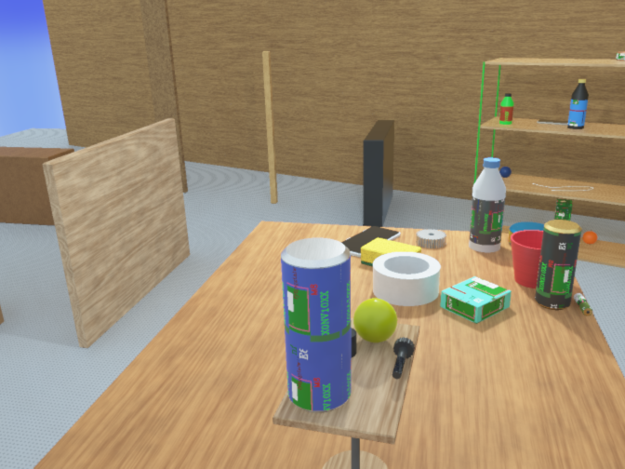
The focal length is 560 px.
Distance (the can at (317,323), the phone at (368,236)):
29.8in.
farther object (the can at (317,323) | the bottle at (487,208)):
The bottle.
deeper object, the surface at (310,243) vs the phone at (368,236):
The phone at (368,236).
the surface at (591,286) distance from viewpoint:
90.4in.
camera-to-surface at (391,247) distance:
41.0in.
farther one between the surface at (402,429) and the surface at (498,238):
The surface at (498,238).
the surface at (437,330) depth estimate:
32.4in.
